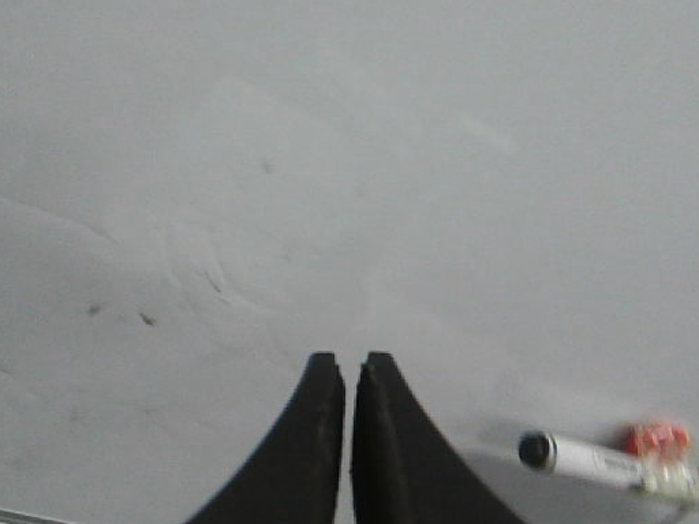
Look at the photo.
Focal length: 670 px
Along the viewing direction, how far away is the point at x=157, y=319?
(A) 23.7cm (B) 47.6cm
A
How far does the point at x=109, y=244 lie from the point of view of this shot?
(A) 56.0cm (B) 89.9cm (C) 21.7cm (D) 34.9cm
C
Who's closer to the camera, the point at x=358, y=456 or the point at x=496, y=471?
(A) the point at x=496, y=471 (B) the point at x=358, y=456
B
